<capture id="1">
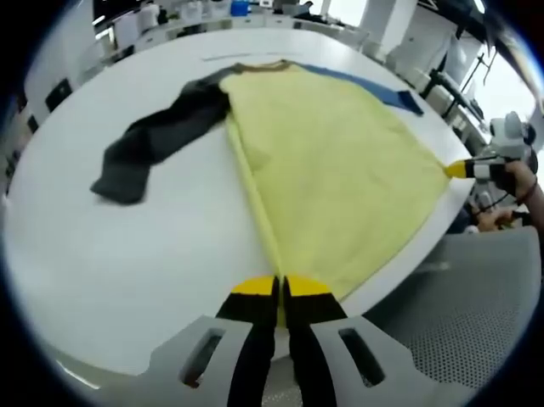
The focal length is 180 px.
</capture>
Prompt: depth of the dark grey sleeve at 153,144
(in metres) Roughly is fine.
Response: approximately 0.18 m

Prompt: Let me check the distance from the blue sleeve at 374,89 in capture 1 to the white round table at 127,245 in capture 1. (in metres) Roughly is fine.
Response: approximately 0.56 m

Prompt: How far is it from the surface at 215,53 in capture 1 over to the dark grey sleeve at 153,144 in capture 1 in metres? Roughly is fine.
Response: approximately 0.39 m

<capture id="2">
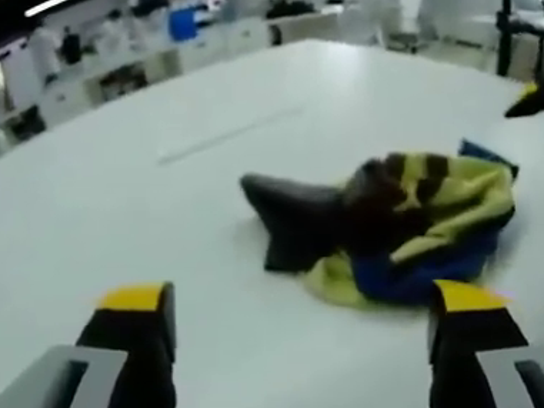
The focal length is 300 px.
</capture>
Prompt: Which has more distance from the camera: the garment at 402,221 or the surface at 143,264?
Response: the surface at 143,264

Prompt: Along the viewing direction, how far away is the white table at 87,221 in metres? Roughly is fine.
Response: approximately 0.37 m

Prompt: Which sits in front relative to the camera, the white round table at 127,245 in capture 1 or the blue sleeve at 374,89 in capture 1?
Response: the white round table

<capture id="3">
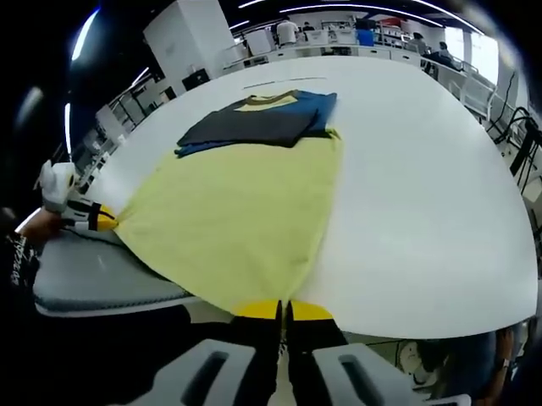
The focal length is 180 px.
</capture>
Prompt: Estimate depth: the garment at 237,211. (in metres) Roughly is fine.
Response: approximately 0.17 m

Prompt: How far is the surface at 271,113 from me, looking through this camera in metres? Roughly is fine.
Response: approximately 0.29 m

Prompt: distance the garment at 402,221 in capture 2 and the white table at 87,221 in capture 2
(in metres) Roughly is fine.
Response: approximately 0.38 m

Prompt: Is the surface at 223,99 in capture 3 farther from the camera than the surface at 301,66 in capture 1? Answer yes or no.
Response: yes

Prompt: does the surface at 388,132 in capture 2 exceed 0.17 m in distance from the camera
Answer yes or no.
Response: yes

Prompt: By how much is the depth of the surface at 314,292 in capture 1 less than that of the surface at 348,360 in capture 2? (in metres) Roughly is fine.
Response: 0.10 m

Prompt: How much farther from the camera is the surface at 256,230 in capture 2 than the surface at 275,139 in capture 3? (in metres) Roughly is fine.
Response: 0.07 m

